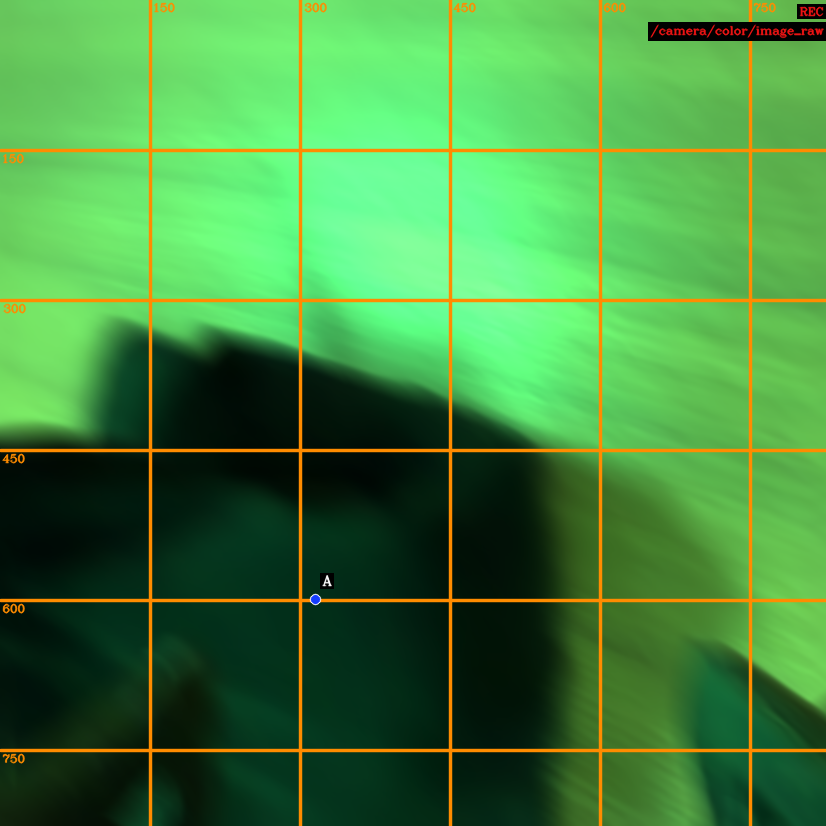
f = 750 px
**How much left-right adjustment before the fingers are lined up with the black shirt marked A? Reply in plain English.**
4.4 cm to the left to line up with the black shirt marked A.

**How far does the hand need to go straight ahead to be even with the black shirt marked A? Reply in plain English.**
Roughly 9.7 cm.

